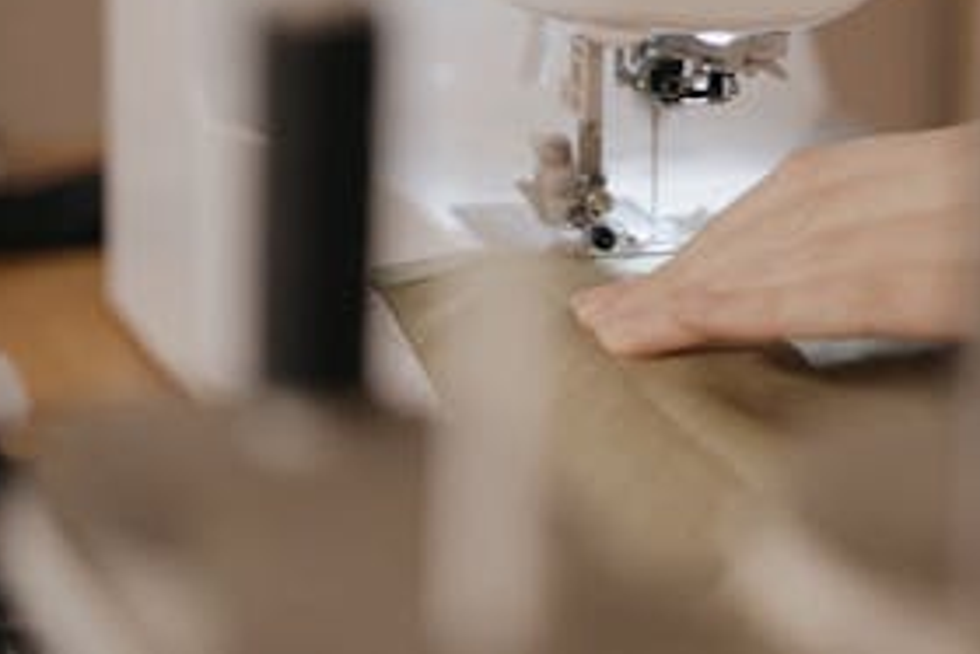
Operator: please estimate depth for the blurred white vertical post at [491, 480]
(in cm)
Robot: 68.7 centimetres
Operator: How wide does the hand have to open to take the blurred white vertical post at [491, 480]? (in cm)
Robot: 2.1 centimetres
